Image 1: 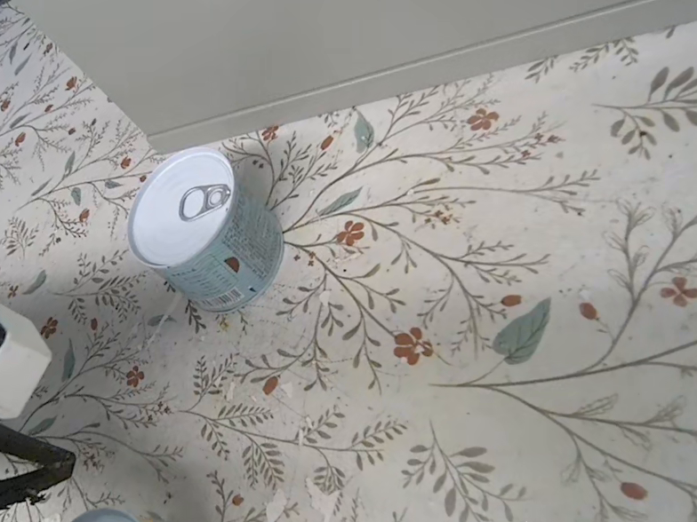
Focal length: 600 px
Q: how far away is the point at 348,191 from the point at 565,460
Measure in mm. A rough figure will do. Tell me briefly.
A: Around 177mm, point to point.
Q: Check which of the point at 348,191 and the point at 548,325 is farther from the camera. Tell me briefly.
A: The point at 348,191, by depth.
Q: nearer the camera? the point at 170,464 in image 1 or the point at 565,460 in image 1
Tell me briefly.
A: the point at 565,460 in image 1
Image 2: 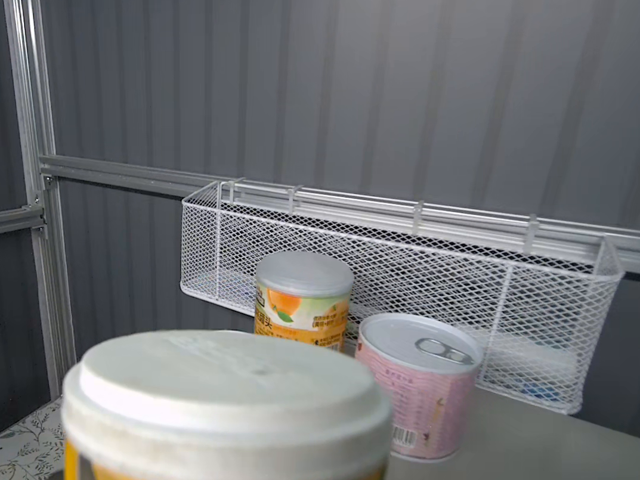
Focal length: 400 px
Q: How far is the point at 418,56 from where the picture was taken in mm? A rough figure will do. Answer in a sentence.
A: That's 454mm.
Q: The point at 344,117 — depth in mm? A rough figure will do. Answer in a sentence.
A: It's about 491mm away.
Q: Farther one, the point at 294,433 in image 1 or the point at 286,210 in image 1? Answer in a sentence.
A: That's the point at 286,210 in image 1.
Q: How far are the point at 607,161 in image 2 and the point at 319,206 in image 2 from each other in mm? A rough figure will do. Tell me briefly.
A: Looks like 254mm.
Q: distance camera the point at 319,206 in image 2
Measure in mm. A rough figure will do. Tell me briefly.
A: Approximately 498mm.
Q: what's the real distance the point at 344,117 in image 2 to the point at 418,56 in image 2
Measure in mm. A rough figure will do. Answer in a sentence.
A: I get 88mm.
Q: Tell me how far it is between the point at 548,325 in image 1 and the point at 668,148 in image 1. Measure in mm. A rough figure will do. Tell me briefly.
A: About 93mm, straight-line.
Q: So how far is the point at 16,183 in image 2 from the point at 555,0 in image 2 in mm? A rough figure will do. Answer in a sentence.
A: I get 784mm.
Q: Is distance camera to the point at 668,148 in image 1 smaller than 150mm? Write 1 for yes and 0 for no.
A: 0
